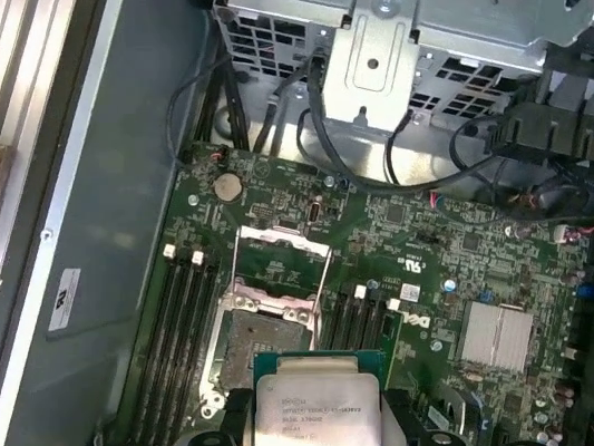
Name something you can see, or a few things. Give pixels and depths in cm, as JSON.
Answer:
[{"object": "cpu cover", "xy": [284, 261], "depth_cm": 32.0}]

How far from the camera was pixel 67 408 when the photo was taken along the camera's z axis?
24.2 cm

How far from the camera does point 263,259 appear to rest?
12.62 inches

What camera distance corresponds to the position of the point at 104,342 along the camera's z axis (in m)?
0.267

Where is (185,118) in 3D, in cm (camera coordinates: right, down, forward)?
(-8.2, -7.6, 32.5)

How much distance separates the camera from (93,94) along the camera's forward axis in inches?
7.10

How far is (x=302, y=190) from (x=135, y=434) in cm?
21.1

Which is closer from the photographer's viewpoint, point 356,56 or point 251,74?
point 356,56

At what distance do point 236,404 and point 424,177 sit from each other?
25.0 centimetres

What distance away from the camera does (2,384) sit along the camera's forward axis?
168 mm

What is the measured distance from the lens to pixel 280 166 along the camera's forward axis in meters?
0.328

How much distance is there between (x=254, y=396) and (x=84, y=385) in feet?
0.514

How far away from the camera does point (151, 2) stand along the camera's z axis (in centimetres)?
22.9

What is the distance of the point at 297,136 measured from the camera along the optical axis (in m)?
0.336

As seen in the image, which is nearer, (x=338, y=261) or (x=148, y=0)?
(x=148, y=0)

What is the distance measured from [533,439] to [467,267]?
129 mm

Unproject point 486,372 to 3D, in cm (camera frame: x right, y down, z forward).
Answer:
(13.4, 10.6, 31.1)

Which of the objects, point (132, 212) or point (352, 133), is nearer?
point (132, 212)
